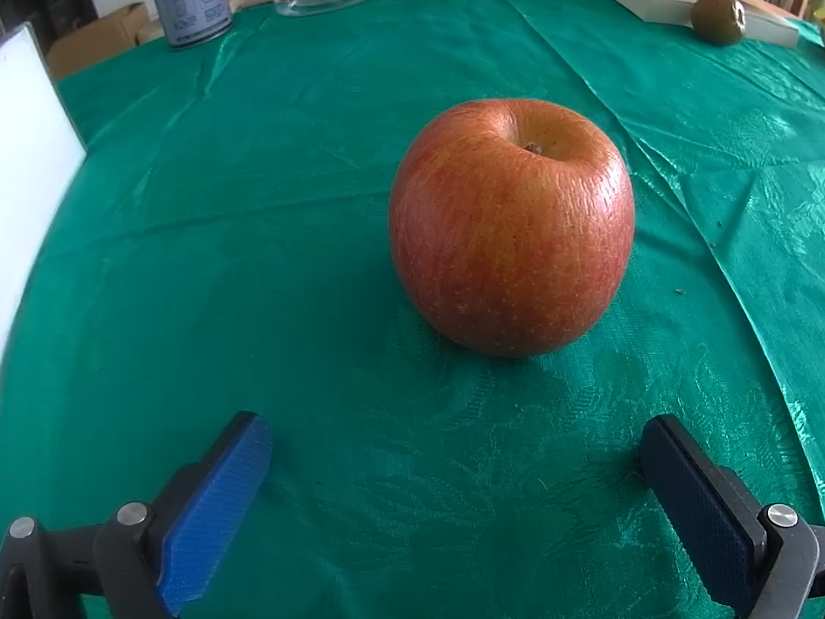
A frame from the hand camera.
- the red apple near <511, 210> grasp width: 5.8 centimetres
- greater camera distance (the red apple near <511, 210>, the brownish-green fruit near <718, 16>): the brownish-green fruit
